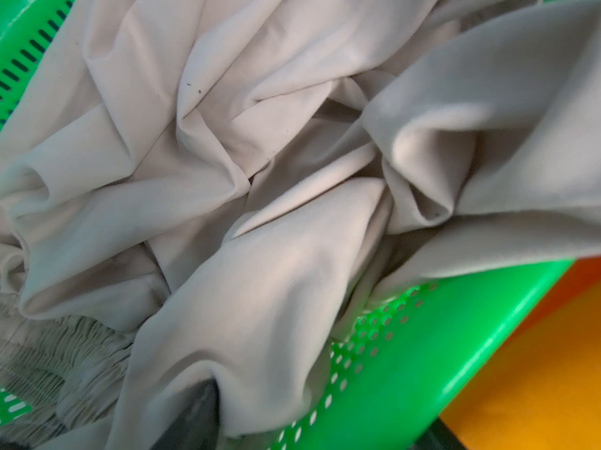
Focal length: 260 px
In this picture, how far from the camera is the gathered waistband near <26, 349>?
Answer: The camera sees the gathered waistband near <26, 349> at a depth of 7.4 inches.
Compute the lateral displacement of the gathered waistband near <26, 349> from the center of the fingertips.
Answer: The lateral move that lines the hand up with the gathered waistband near <26, 349> is 7.9 inches to the left.
